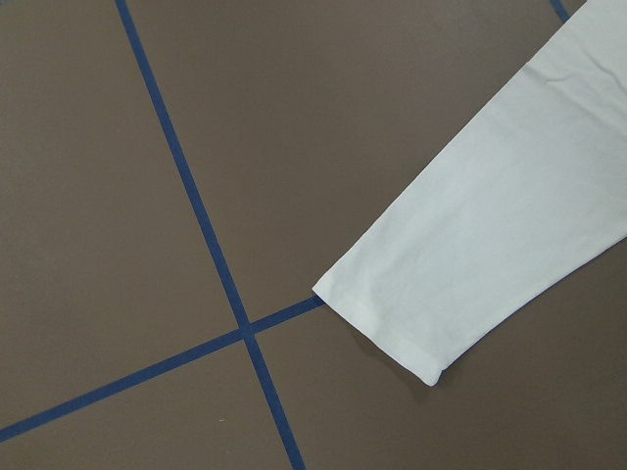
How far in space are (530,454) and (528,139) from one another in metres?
0.274

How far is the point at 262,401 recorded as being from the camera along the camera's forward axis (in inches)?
14.99

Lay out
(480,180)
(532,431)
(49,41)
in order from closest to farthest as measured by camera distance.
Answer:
(532,431) < (480,180) < (49,41)

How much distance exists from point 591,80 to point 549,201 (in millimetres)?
130

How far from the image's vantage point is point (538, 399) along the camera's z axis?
0.378m

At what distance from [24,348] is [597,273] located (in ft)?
1.644

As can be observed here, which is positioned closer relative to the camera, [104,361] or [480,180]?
[104,361]

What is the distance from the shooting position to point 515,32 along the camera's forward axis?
44.4cm

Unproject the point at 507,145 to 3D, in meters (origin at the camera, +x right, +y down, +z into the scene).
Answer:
(0.179, -0.085, 0.421)

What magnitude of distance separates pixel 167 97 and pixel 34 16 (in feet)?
0.544

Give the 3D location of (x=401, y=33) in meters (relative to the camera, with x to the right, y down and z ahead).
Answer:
(0.085, -0.199, 0.445)

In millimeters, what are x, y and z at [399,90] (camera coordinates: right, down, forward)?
(81, -140, 433)

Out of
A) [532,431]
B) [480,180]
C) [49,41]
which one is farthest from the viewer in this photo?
[49,41]

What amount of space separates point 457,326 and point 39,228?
380mm

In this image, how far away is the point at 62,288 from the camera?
40.0cm

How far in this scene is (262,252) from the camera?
0.405m

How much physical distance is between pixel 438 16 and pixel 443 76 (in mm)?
66

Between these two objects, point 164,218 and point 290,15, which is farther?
point 290,15

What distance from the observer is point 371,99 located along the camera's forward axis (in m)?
0.432

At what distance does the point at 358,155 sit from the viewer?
421mm

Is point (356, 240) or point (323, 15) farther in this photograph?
point (323, 15)

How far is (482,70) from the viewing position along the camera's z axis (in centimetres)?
43.6

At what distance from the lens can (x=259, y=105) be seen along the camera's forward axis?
43.1 centimetres
